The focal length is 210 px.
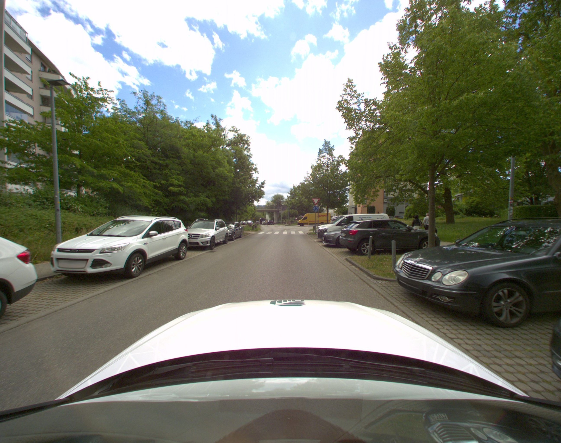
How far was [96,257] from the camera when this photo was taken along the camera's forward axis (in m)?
5.01

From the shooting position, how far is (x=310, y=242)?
14602 millimetres

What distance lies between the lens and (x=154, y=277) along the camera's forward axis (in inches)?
239

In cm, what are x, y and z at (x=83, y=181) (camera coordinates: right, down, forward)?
(-1036, -200, 1083)

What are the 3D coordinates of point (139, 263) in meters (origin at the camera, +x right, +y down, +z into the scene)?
(-4.11, 1.21, 5.94)

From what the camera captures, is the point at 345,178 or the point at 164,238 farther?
the point at 345,178

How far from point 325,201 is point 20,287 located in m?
20.5

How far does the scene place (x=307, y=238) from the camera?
17334 mm

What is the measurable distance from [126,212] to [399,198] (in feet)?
79.8

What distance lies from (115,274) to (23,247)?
2037 millimetres

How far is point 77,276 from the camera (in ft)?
18.2

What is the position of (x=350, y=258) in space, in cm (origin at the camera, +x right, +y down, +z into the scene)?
(238, 138, 762)

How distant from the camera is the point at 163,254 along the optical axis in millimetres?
7169

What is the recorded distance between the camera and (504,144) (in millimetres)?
5233

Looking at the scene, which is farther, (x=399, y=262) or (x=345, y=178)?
(x=345, y=178)

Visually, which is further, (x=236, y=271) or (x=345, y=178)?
(x=345, y=178)

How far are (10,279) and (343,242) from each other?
29.6 feet

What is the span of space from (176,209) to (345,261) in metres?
17.5

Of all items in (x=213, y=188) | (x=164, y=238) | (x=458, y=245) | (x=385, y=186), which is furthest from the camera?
(x=385, y=186)

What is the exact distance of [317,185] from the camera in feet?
78.0

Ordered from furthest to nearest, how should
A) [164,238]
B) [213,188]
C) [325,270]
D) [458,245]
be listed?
[213,188] → [164,238] → [325,270] → [458,245]

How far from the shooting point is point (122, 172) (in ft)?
43.0

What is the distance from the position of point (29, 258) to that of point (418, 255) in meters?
6.91
